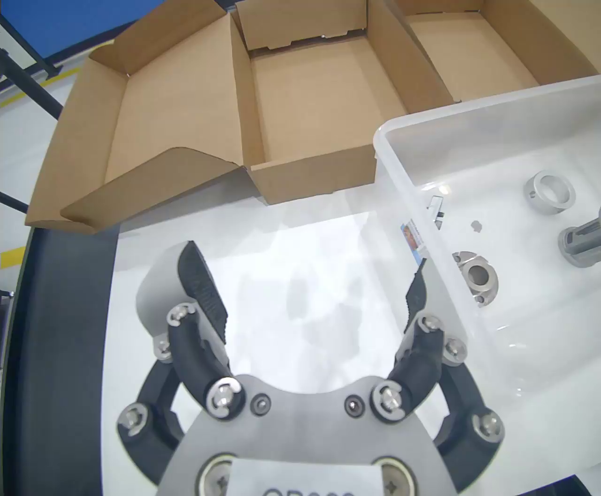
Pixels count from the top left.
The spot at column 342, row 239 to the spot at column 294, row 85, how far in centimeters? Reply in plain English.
About 26 cm, straight-line.

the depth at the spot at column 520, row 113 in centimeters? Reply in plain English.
Roughly 20 cm.

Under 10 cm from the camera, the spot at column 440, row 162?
No

